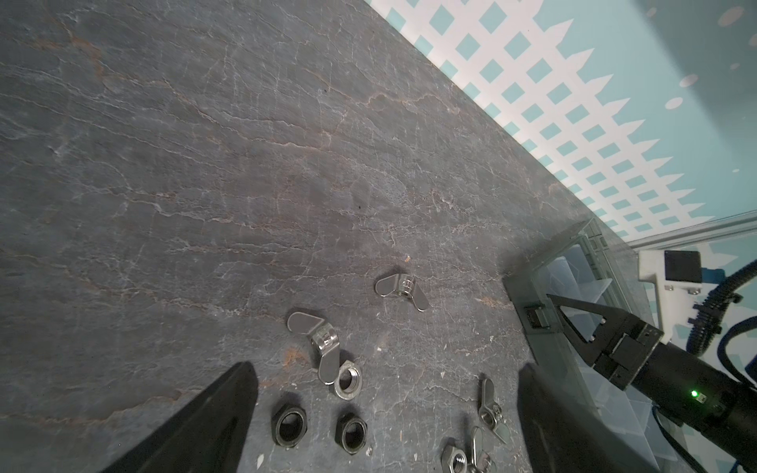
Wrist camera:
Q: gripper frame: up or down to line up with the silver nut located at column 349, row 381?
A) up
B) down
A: B)
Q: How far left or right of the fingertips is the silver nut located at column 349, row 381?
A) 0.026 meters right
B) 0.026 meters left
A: B)
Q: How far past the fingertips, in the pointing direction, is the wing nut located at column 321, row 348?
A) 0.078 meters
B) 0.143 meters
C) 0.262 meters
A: A)
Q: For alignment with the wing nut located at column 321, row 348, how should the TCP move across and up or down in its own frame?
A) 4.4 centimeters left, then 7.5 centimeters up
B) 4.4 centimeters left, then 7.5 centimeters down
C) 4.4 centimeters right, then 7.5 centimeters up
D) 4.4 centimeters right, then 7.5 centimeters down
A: B)
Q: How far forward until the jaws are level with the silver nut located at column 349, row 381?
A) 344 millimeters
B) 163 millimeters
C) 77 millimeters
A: C)
